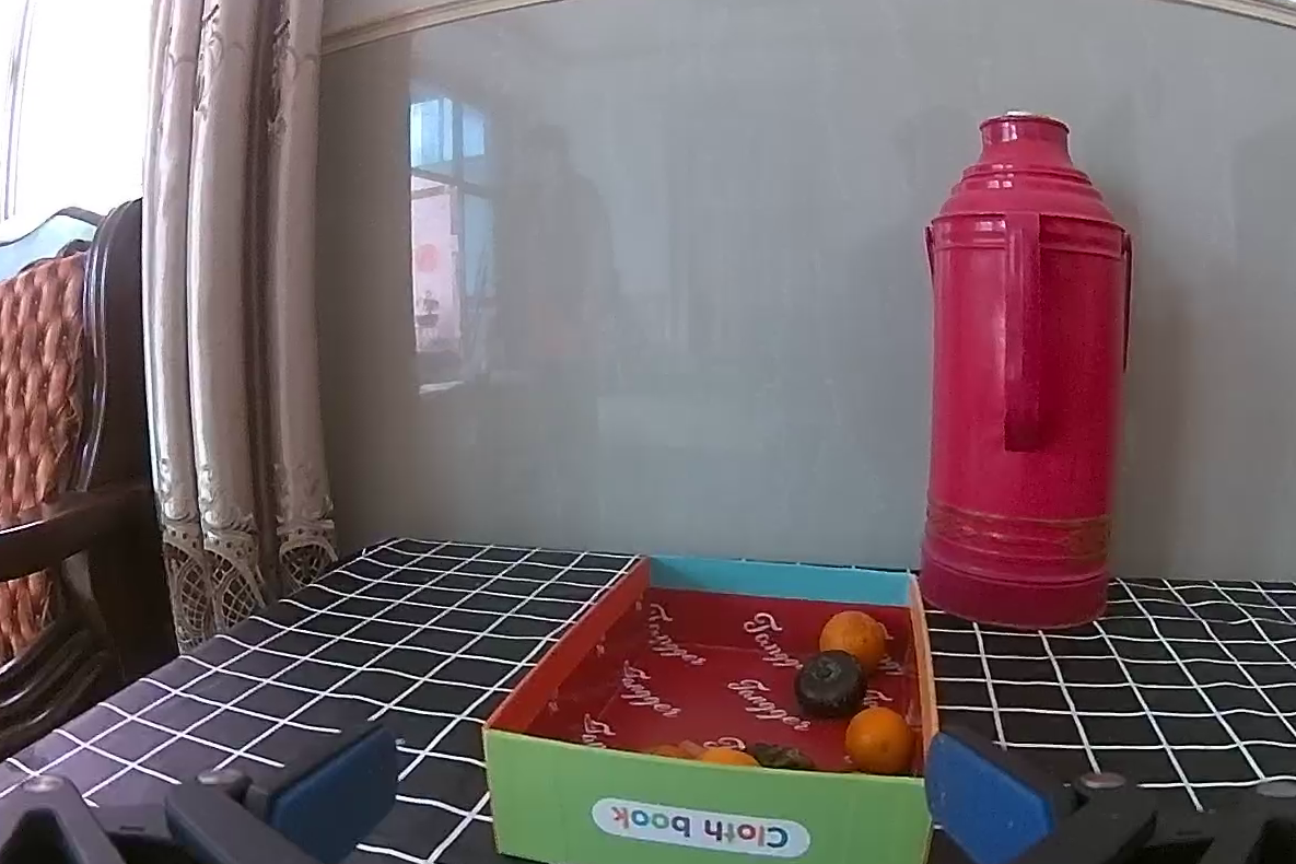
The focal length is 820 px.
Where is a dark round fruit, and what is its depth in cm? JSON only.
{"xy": [828, 686], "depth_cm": 41.8}
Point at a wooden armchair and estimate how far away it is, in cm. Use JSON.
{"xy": [38, 558], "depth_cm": 61.1}
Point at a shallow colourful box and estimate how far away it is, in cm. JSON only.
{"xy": [847, 839], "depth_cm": 26.7}
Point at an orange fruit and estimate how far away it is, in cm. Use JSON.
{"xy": [852, 632], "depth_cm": 46.3}
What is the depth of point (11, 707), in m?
0.60
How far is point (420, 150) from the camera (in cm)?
73.8
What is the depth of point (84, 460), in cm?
72.5
